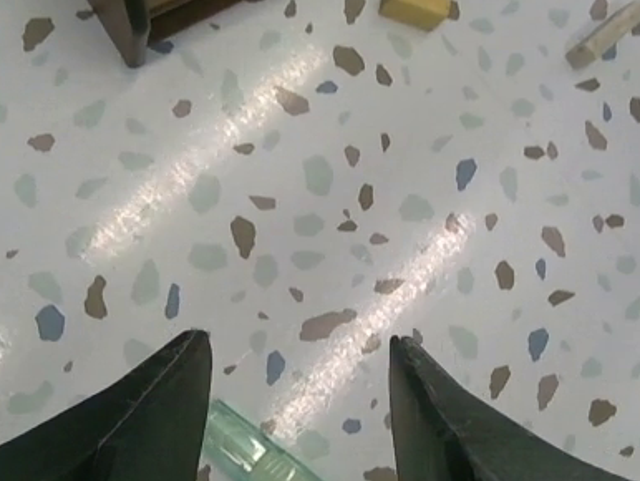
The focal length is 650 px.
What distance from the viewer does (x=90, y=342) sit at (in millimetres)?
291

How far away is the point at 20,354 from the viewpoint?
0.283 metres

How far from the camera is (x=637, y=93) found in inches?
15.76

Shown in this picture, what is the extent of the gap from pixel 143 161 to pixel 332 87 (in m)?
0.105

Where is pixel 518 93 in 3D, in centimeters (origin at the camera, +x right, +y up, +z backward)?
(11.6, 8.6, -37.4)

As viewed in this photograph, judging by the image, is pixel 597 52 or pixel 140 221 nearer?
pixel 140 221

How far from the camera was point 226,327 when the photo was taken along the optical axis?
12.18 inches

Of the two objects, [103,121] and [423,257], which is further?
[423,257]

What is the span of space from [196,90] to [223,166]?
4.0cm

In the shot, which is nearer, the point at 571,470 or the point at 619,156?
the point at 571,470

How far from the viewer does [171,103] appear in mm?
315

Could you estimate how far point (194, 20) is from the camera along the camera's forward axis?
31.8 cm

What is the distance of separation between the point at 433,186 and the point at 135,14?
174 mm

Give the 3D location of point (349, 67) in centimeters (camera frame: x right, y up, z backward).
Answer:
(1.6, 9.2, -34.5)

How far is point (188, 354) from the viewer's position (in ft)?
0.410

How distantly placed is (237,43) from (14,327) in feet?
0.562

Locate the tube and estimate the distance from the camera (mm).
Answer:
(274, 468), 295 mm

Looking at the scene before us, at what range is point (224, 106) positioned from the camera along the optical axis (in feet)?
1.058
